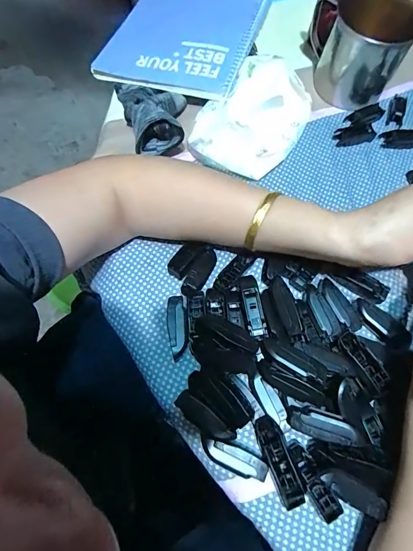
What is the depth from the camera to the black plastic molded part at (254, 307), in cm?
29.5
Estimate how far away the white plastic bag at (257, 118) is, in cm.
38.1
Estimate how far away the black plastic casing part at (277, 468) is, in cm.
25.5
